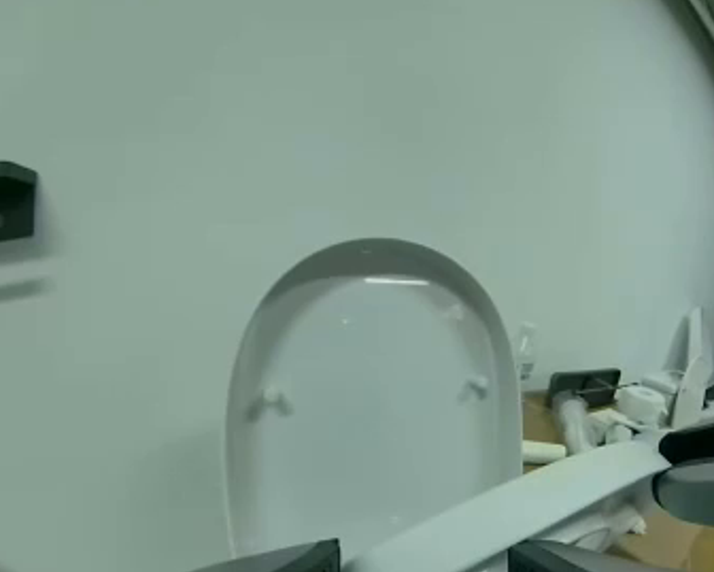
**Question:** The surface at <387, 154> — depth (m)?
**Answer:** Around 0.600 meters.

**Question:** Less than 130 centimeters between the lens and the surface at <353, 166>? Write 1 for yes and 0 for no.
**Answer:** 1

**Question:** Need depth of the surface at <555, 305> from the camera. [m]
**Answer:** Around 0.775 meters.

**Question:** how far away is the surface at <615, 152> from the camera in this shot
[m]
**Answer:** Around 0.821 meters.

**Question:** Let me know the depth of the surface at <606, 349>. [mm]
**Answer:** Around 882 millimeters.

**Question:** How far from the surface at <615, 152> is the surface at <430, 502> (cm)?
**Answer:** Around 112.1 centimeters.

